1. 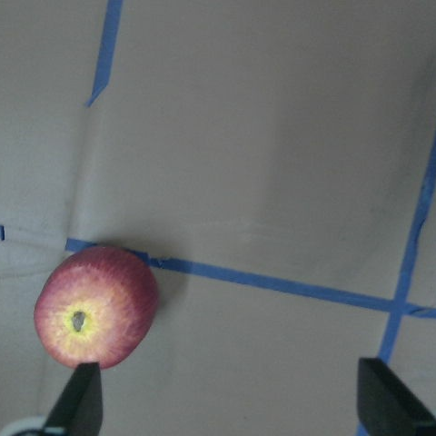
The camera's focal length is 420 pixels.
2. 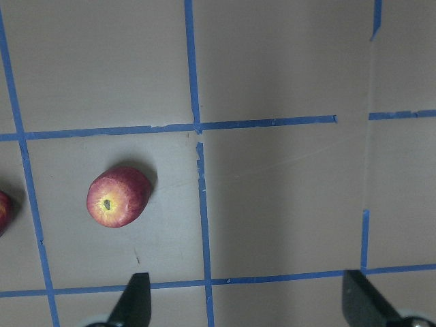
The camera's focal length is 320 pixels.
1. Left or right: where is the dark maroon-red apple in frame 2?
left
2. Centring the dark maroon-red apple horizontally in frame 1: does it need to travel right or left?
right
